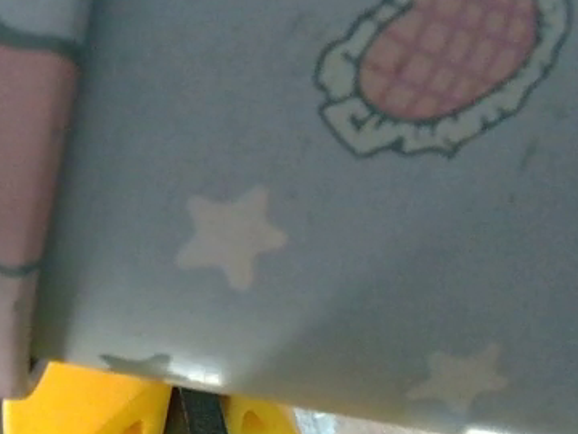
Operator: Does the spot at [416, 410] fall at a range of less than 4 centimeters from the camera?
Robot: No.
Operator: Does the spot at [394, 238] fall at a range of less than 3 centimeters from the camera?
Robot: No.
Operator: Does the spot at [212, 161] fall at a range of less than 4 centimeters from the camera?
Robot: No.
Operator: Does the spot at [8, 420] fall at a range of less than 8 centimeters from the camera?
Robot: No.
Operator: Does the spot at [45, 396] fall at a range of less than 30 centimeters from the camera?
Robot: Yes.
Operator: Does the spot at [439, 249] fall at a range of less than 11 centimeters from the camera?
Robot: Yes.
